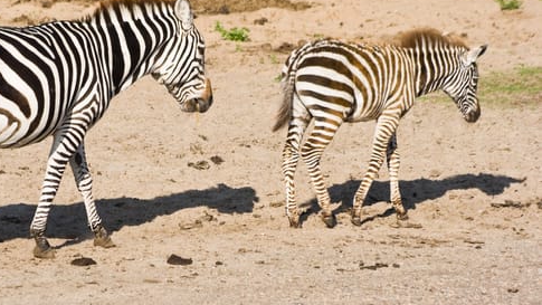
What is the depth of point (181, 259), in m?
16.453
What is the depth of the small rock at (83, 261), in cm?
1640.6
